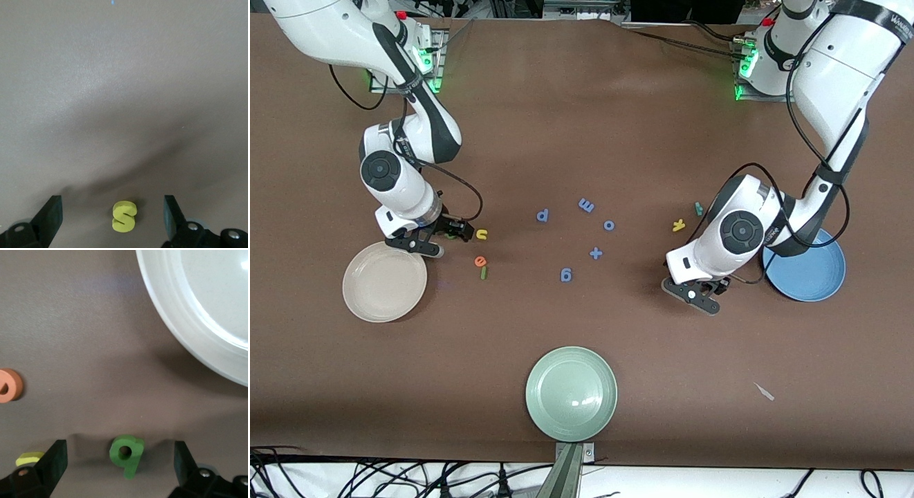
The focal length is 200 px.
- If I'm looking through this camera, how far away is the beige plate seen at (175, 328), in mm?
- 113 mm
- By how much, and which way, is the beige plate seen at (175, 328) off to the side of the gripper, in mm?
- right: 33 mm
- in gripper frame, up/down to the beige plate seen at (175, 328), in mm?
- up: 91 mm
